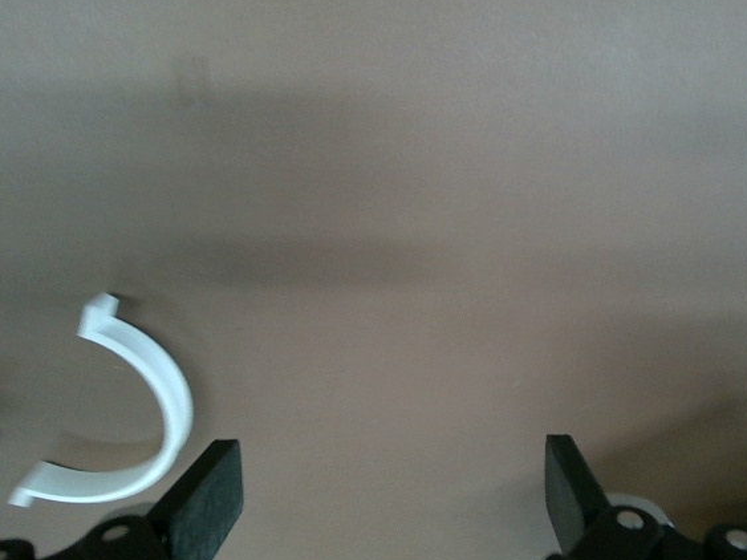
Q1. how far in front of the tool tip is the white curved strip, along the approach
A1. 23.0 centimeters

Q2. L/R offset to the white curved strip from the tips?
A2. 29.3 centimeters to the left

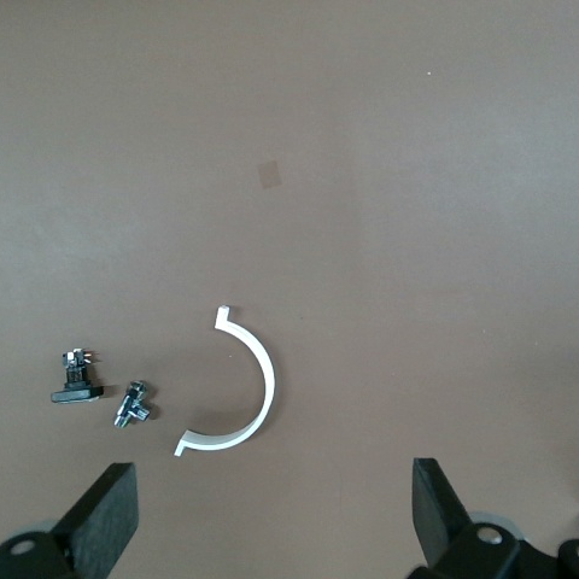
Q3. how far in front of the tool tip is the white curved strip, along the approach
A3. 39.9 centimeters

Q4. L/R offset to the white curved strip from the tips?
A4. 12.8 centimeters to the left

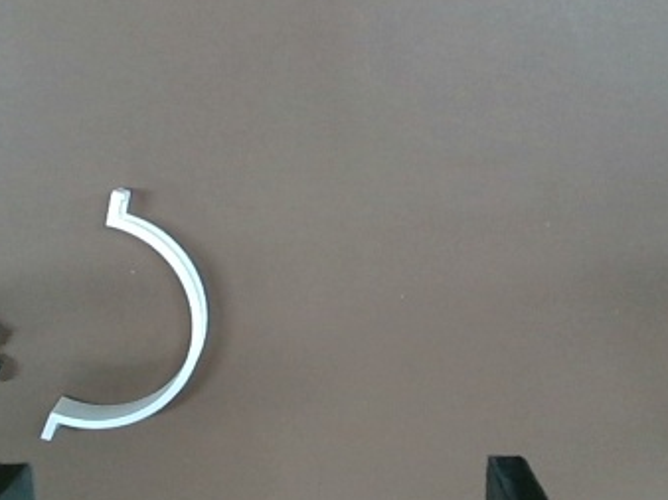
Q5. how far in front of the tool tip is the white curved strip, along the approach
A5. 38.9 centimeters

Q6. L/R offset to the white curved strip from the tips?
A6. 16.2 centimeters to the left

